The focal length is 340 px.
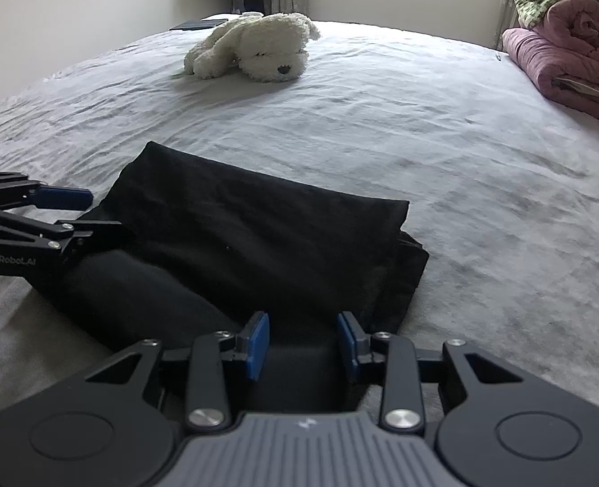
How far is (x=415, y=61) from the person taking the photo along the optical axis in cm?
66.3

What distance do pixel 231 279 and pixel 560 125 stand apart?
0.602m

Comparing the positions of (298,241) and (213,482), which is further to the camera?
(298,241)

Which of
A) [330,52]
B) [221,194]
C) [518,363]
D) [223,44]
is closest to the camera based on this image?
[518,363]

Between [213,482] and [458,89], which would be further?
[458,89]

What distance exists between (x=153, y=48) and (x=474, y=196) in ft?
3.683

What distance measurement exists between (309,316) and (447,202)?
6.96 inches

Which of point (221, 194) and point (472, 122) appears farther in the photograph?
point (472, 122)

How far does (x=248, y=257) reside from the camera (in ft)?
0.561

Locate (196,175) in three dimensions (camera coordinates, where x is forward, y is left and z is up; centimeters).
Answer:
(23.6, 7.6, 5.0)

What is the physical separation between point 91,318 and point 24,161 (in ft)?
1.204

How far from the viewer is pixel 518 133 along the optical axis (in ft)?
1.233

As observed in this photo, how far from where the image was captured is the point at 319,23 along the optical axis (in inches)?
46.98

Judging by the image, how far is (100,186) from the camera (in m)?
0.285

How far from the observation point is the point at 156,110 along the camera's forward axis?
430mm

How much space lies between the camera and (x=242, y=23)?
1.547ft

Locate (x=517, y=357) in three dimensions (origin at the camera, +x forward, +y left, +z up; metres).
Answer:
(0.150, -0.121, -0.064)

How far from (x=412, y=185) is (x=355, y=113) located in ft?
0.551

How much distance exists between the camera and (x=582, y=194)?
270mm

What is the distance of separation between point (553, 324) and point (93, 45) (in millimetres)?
2224

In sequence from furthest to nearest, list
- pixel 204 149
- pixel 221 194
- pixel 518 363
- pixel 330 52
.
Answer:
pixel 330 52 → pixel 204 149 → pixel 221 194 → pixel 518 363

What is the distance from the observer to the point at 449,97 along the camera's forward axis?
470 mm

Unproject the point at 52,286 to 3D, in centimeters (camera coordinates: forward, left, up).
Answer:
(16.3, 15.1, -2.7)
